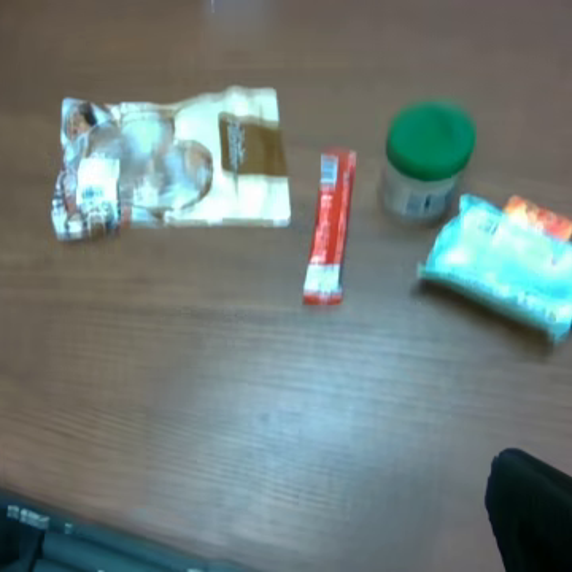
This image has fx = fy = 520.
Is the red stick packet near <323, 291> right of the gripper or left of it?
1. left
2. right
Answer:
2. right
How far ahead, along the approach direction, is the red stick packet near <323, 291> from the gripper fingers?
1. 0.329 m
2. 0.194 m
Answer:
1. 0.329 m
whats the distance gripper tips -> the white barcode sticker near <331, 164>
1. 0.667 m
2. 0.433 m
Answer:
2. 0.433 m
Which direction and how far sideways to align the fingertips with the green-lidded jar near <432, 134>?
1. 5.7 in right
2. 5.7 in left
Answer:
1. 5.7 in right
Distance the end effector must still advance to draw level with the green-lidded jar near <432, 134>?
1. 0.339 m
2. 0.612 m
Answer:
1. 0.339 m
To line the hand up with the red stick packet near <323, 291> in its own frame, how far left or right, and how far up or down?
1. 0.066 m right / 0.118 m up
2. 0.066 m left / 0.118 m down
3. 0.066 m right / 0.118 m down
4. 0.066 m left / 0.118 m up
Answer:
3. 0.066 m right / 0.118 m down
